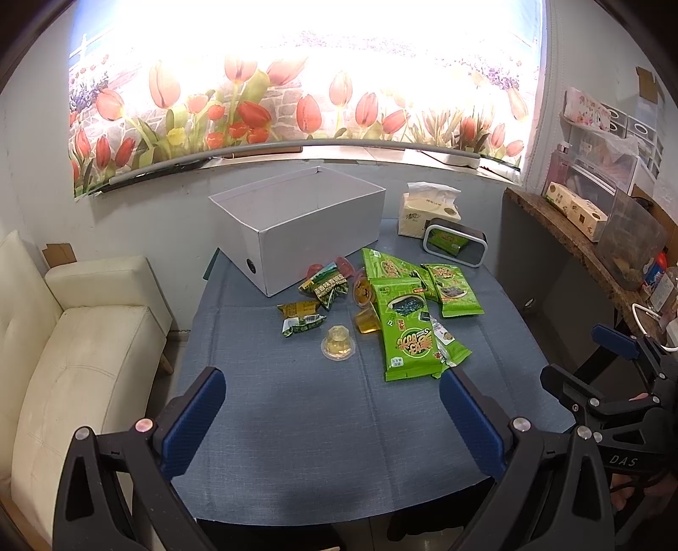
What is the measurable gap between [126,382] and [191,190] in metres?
0.594

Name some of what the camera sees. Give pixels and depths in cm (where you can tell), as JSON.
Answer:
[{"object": "blue cloth", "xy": [339, 424], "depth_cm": 27.0}, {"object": "cluttered wooden shelf", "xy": [584, 237]}, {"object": "open white box", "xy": [296, 229], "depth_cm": 37.3}, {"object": "small black clock", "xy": [456, 241], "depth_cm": 48.7}, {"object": "tissue pack", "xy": [430, 208], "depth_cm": 52.9}, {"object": "cream sofa", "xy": [76, 339]}]

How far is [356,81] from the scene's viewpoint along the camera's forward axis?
46.6 centimetres

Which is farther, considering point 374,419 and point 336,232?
point 336,232

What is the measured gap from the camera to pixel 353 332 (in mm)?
372

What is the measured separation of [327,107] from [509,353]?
63.7 centimetres

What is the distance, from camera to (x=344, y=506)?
0.653ft

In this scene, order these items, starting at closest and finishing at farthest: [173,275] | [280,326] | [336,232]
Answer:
[280,326] → [336,232] → [173,275]

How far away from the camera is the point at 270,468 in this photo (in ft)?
0.740

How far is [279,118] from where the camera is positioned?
0.506 meters

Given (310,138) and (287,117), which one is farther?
(310,138)

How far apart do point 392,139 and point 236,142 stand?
1.308 ft

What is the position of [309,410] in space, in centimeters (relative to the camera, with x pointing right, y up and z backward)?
(-3.0, -13.7, -28.1)

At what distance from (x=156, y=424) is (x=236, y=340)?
297 mm

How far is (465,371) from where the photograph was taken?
323 millimetres

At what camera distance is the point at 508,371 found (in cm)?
31.9

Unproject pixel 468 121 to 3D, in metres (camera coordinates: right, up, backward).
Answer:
(0.391, 0.504, -0.567)

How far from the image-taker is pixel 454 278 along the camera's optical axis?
44.6 cm
